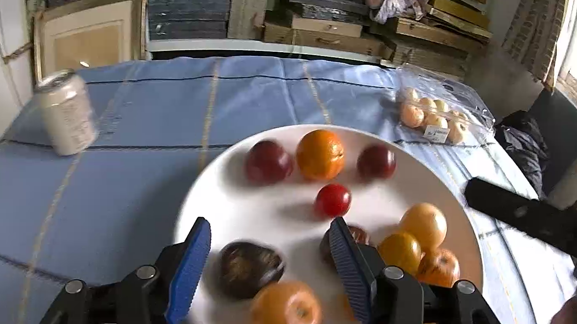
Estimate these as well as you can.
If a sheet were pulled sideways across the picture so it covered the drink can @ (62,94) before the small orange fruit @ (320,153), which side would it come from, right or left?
left
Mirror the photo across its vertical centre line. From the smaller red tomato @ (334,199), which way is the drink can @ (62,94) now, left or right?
right
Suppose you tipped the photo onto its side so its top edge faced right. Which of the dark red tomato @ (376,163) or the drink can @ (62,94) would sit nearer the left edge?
the dark red tomato
